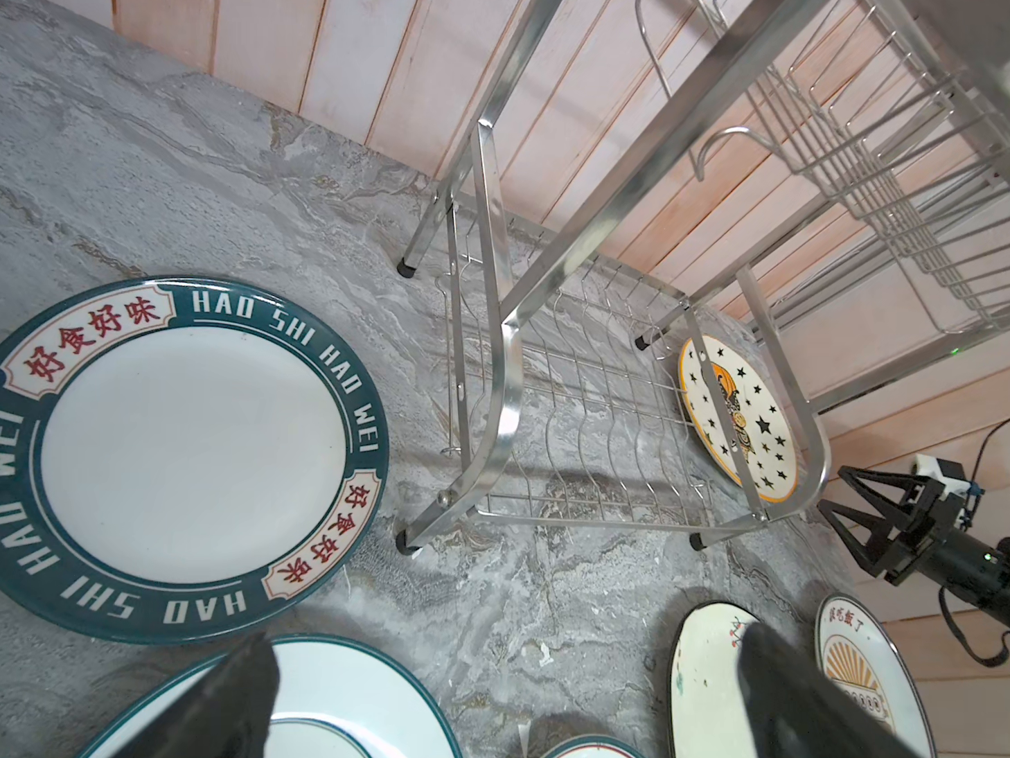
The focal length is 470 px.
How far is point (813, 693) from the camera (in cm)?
7.4
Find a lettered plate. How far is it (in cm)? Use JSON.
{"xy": [167, 465], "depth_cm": 25.5}
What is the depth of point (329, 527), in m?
0.276
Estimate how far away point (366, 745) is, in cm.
24.3
